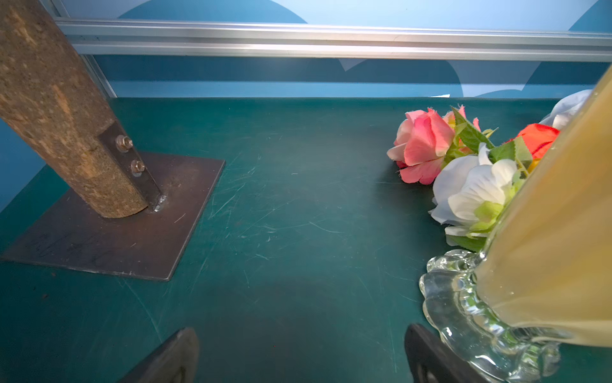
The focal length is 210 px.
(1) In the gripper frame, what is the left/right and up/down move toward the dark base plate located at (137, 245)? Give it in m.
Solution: left 0.139m, down 0.023m
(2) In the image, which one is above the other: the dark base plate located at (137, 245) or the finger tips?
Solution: the dark base plate located at (137, 245)
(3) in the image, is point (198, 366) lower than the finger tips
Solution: yes
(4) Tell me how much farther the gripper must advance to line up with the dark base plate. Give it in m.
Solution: 0.085m
